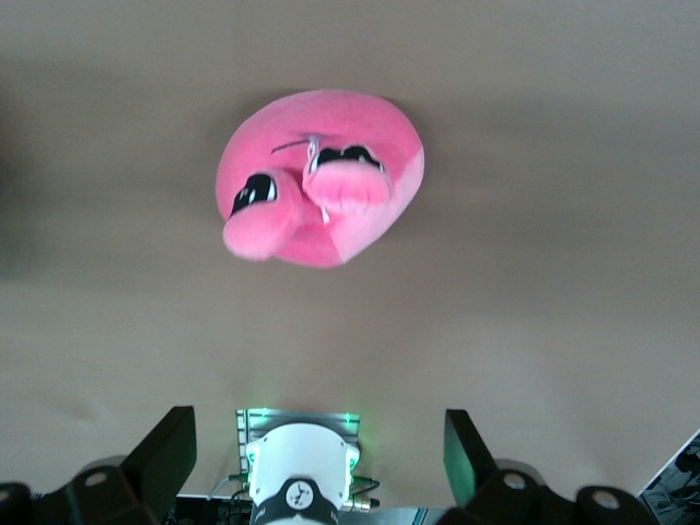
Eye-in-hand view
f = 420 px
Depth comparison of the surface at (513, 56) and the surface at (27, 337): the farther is the surface at (27, 337).
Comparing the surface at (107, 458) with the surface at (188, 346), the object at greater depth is the surface at (107, 458).
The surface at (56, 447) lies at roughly 27.5 inches from the camera.
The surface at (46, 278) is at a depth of 20.2 inches.
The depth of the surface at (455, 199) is 18.3 inches.
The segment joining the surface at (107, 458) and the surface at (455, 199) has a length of 27.9 inches.
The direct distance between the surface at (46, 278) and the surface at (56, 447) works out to 14.4 inches.
